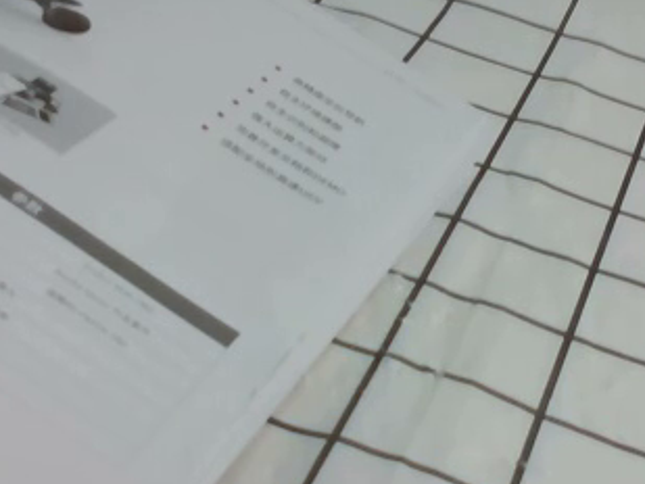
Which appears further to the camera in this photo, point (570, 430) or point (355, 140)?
point (355, 140)

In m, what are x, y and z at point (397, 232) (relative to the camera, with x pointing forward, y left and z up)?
(0.407, -0.024, 0.003)

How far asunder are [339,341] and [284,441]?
4.5cm

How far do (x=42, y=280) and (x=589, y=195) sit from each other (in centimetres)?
20.4

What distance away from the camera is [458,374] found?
360mm

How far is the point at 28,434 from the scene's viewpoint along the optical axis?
29.6 centimetres

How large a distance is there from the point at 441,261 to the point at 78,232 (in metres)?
0.12

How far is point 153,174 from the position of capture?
1.253ft

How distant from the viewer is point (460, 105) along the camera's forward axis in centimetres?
48.1

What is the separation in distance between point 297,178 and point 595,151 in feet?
0.41

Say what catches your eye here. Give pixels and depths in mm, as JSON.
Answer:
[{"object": "book", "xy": [7, 220], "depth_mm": 345}]

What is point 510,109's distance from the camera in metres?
0.49

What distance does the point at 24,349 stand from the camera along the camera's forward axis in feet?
1.03

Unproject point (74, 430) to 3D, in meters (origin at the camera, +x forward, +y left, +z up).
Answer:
(0.302, 0.060, -0.045)

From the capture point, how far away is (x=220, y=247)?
1.207ft

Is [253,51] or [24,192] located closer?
[24,192]

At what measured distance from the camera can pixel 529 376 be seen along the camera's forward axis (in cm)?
36.4

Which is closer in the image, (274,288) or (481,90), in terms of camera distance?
(274,288)
